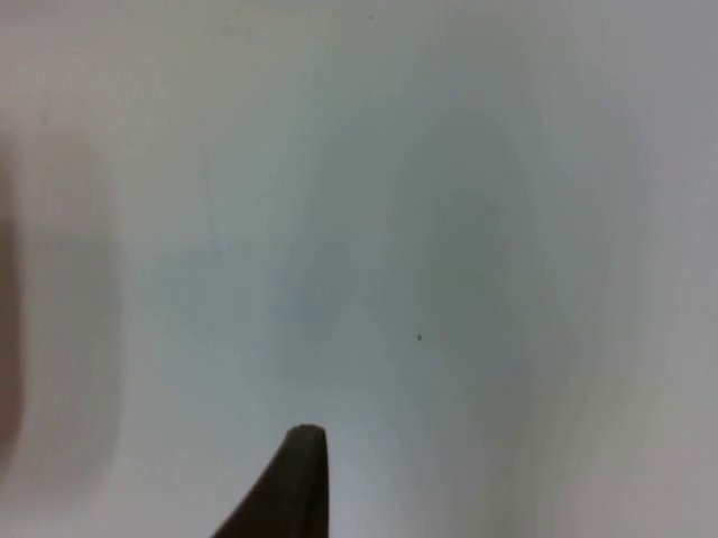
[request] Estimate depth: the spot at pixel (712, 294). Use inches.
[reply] 13.7in
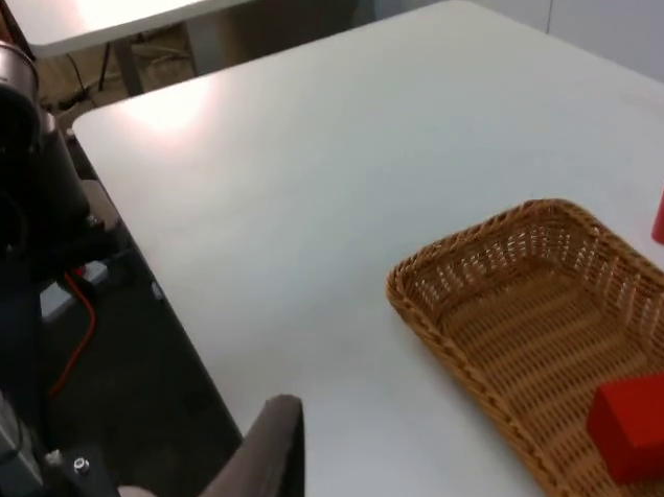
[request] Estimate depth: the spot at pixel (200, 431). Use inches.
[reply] 54.4in
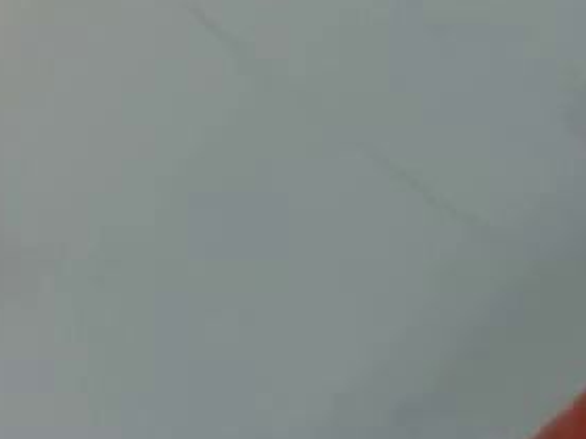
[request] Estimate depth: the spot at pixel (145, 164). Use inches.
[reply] 20.5in
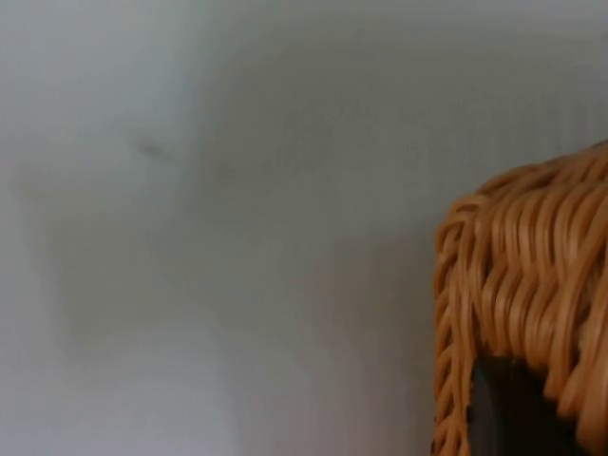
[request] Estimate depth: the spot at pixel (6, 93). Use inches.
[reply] 4.6in
